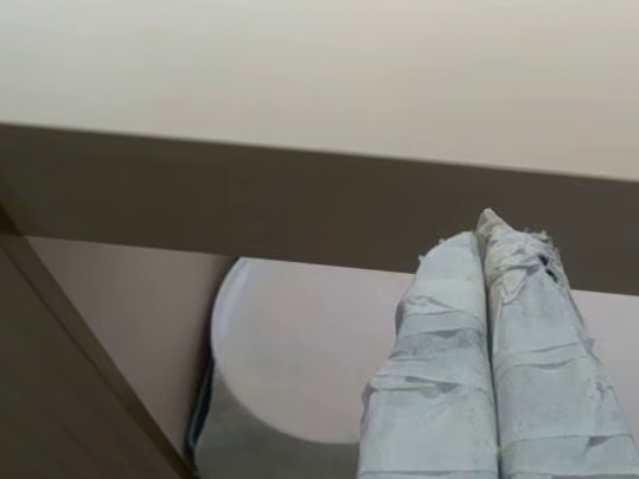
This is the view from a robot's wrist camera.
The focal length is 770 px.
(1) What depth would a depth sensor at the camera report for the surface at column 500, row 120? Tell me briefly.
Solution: Estimated at 29.8 cm.
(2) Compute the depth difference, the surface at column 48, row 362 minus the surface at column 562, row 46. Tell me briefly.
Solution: Around 20.2 cm deeper.
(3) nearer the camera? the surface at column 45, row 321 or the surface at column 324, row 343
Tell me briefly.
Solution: The surface at column 45, row 321 is in front.
